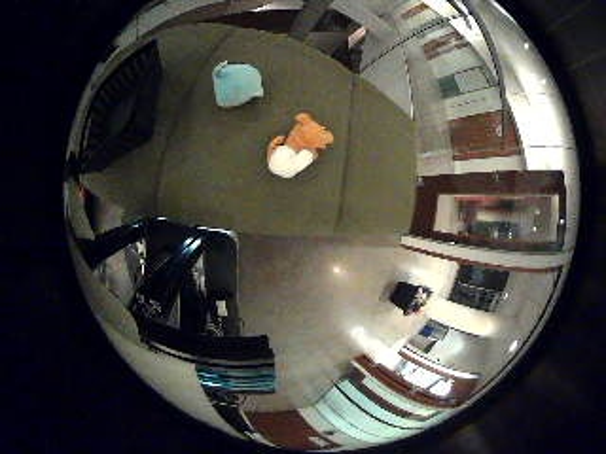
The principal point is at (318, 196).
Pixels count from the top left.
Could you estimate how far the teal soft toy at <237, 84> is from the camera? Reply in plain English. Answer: Along the camera's viewing axis, the teal soft toy at <237, 84> is 23.7 cm out.
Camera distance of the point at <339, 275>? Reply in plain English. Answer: The distance from the camera to the point at <339, 275> is 102.7 cm.
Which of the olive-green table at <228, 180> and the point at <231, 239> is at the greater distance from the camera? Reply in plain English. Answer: Of the two, the olive-green table at <228, 180> and the point at <231, 239>, the farther is the point at <231, 239>.
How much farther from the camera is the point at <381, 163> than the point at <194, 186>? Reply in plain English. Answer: With the point at <194, 186> set to zero depth, the point at <381, 163> sits at 32.0 cm.
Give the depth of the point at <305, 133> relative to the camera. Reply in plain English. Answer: From the viewpoint of this photo, the point at <305, 133> is 31.5 cm away.
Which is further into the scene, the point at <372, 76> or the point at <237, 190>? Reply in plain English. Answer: Of the point at <372, 76> and the point at <237, 190>, the more remote from the camera is the point at <372, 76>.
